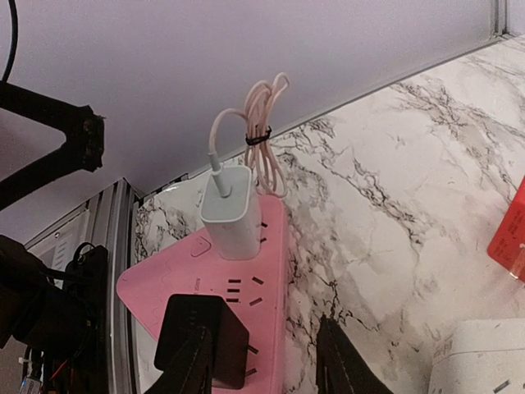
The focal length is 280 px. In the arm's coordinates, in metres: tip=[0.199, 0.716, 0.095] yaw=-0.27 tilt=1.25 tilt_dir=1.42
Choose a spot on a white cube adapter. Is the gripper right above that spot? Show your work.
White cube adapter: pixel (230, 217)
Where the gripper would land: (304, 368)
Error right in the picture ≈ -0.017 m
Error up in the picture ≈ 0.067 m
Picture right, in the arm's axes = (cos(yaw), sin(yaw)) = (cos(-0.27), sin(-0.27)) = (0.964, -0.267)
Picture up, in the arm's axes = (-sin(yaw), cos(yaw)) = (0.267, 0.964)
Move = error right · picture right + error up · picture up = -0.017 · (0.964, -0.267) + 0.067 · (0.267, 0.964) = (0.002, 0.069) m
Goal = tip + move = (0.199, 0.716) + (0.002, 0.069) = (0.201, 0.785) m
Distance to move = √(0.002² + 0.069²) = 0.069 m
Lined up (within 0.02 m)? 0.069 ≥ 0.02, so no
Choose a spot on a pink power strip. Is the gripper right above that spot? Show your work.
Pink power strip: pixel (189, 267)
Where the gripper would land: (304, 368)
Error right in the picture ≈ -0.062 m
Error up in the picture ≈ 0.063 m
Picture right, in the arm's axes = (cos(yaw), sin(yaw)) = (cos(-0.27), sin(-0.27)) = (0.964, -0.267)
Picture up, in the arm's axes = (-sin(yaw), cos(yaw)) = (0.267, 0.964)
Move = error right · picture right + error up · picture up = -0.062 · (0.964, -0.267) + 0.063 · (0.267, 0.964) = (-0.043, 0.077) m
Goal = tip + move = (0.199, 0.716) + (-0.043, 0.077) = (0.156, 0.793) m
Distance to move = √((-0.043)² + 0.077²) = 0.088 m
Lined up (within 0.02 m)? 0.088 ≥ 0.02, so no
